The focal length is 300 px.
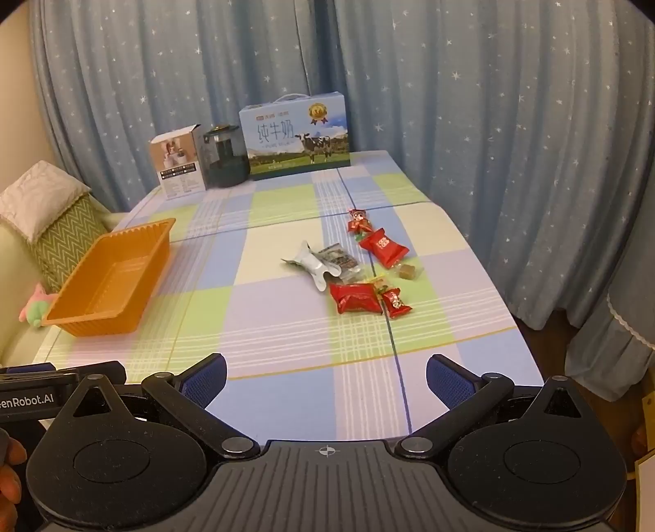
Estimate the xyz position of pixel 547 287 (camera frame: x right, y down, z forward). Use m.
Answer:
(0.928, 0.017, 1.044)

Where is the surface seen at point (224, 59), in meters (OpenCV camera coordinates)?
(-0.353, -0.771, 0.803)

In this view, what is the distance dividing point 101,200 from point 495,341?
185.6 centimetres

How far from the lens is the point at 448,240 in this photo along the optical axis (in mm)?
500

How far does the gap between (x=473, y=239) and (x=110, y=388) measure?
1220 millimetres

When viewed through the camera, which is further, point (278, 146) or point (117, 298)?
point (278, 146)

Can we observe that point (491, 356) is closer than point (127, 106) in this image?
Yes

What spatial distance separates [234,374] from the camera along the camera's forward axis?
0.345m

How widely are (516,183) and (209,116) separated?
1.170 m

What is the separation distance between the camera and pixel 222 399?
32.0 cm

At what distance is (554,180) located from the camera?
2.727 ft

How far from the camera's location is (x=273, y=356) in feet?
1.188

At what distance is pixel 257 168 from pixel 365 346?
0.621 metres

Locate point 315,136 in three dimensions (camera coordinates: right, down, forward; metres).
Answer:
(-0.030, -0.388, 0.746)

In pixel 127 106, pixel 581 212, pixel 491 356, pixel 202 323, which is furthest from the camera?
pixel 127 106

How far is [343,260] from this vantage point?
0.454 m

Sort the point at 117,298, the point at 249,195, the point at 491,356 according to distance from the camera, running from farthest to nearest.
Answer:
the point at 249,195 → the point at 117,298 → the point at 491,356

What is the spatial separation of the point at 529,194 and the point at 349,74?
2.559ft

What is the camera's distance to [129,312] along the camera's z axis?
388 mm

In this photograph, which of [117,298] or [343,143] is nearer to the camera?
[117,298]

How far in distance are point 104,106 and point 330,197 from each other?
1.280 metres

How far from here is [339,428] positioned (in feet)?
0.934

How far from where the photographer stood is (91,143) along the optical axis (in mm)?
1112
